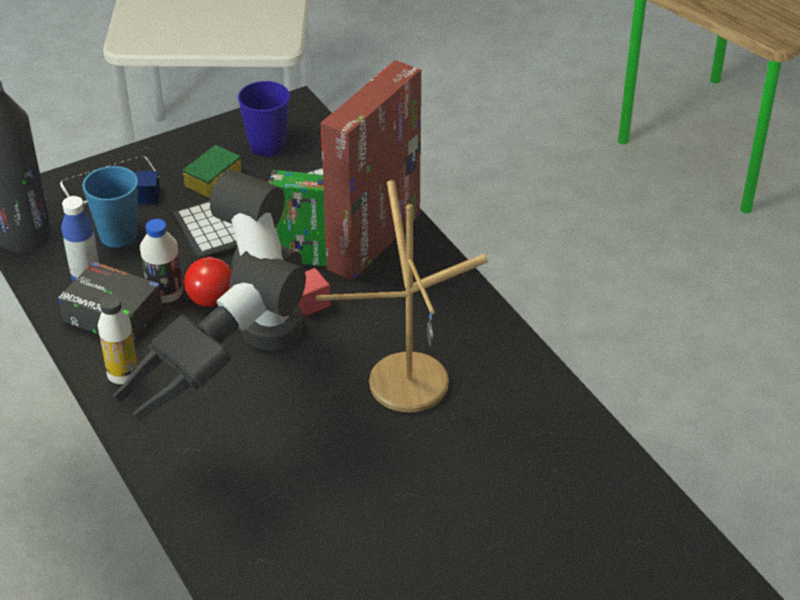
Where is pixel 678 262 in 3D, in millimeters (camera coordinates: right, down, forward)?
(642, -86, 3533)

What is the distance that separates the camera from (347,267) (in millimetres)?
2452

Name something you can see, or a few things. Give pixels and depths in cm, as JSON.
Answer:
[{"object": "bottle", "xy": [162, 260], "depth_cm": 236.9}]

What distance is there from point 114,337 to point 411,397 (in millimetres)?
443

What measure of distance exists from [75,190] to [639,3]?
155.5 cm

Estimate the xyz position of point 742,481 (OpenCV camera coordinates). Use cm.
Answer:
(68.2, 36.1, 305.1)

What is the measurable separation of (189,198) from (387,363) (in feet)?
1.753

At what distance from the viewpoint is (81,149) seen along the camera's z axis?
384.9 centimetres

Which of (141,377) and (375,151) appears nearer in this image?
(141,377)

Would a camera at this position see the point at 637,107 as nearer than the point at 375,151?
No

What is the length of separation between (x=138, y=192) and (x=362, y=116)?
0.494 m

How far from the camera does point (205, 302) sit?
2.389 m

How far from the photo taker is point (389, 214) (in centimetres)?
248.7

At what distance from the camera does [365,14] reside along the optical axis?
430.4cm

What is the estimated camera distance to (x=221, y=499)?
213.4cm

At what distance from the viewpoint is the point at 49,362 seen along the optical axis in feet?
10.817

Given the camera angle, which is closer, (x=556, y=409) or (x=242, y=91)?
(x=556, y=409)

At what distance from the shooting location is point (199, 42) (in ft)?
11.077
